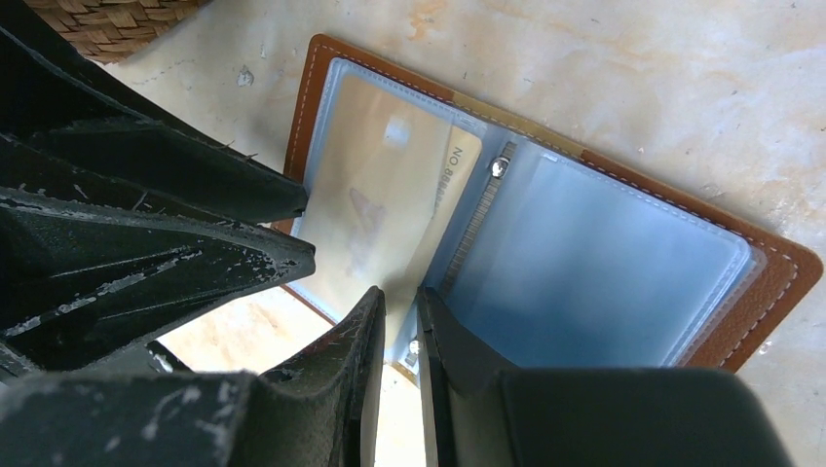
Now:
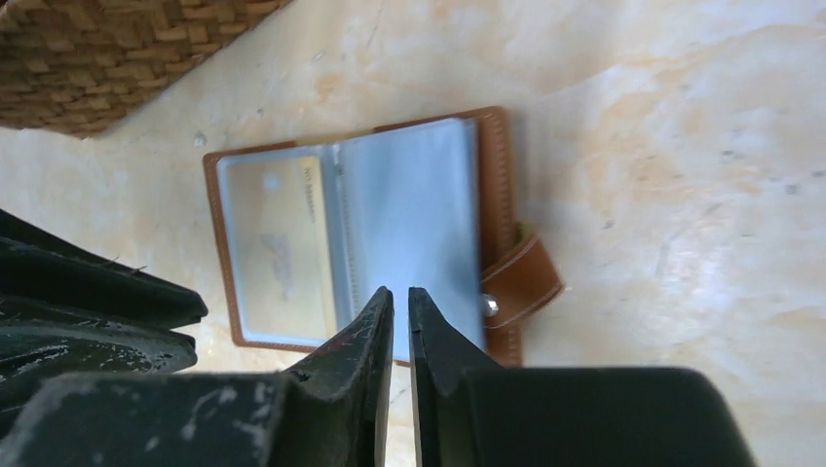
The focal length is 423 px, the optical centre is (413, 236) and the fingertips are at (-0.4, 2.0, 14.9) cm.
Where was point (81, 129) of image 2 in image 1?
[103, 52]
